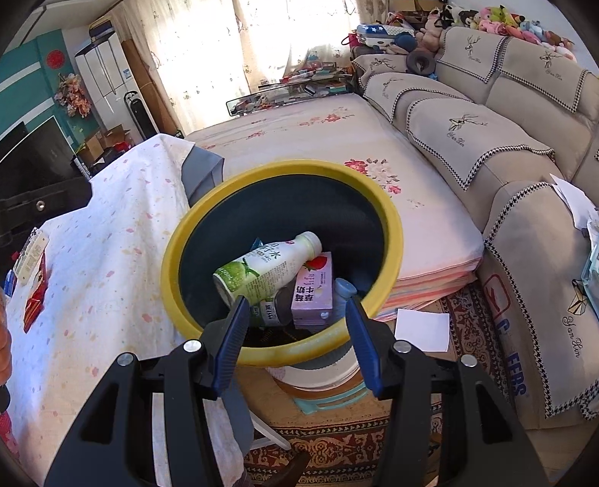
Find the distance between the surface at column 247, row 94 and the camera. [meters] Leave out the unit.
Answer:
2.260
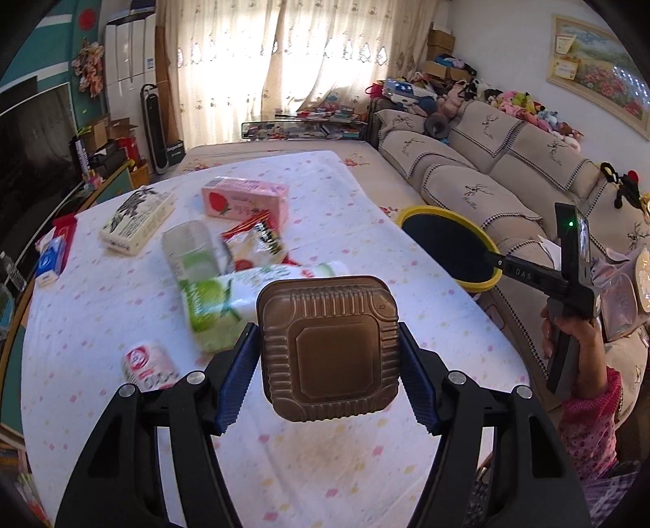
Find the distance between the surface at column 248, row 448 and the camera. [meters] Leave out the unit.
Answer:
0.151
